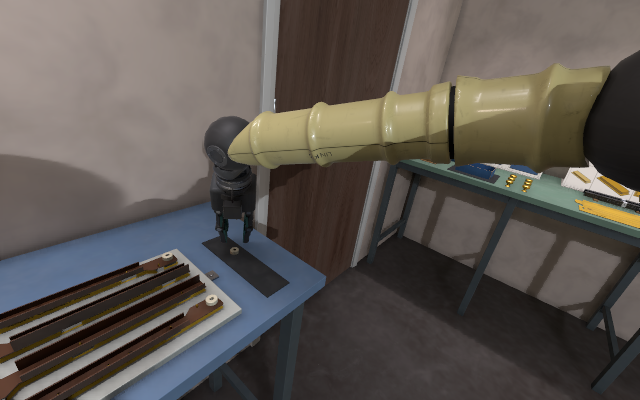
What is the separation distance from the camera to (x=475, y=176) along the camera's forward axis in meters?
1.444

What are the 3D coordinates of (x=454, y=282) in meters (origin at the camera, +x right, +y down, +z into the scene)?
(0.918, 0.563, 1.934)

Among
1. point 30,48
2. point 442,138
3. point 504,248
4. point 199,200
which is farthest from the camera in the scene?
point 504,248

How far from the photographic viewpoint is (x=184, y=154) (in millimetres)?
735

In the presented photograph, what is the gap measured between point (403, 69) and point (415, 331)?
54.50 inches

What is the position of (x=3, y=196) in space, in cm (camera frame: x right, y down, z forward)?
(-56.5, -0.6, 50.6)

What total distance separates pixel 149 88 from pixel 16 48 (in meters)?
0.200

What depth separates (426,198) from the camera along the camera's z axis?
220.1 cm

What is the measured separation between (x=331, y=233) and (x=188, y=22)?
3.709 feet

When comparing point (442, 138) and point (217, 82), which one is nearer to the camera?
point (442, 138)

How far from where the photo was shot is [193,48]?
2.157ft

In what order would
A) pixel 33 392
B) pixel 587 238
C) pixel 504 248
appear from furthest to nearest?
pixel 504 248
pixel 587 238
pixel 33 392

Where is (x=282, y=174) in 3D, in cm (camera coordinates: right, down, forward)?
(-14.0, -9.5, 105.7)

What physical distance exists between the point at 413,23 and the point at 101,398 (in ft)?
5.496

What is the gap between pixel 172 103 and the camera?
0.666m

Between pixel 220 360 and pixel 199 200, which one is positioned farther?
pixel 199 200

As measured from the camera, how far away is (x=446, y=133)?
275 millimetres

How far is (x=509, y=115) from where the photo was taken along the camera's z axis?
24.1 cm

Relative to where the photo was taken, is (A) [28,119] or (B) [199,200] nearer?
(A) [28,119]

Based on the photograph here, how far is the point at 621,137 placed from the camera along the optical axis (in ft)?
0.654

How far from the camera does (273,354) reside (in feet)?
4.234

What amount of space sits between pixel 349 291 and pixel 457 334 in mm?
620

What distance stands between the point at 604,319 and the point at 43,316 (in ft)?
7.595
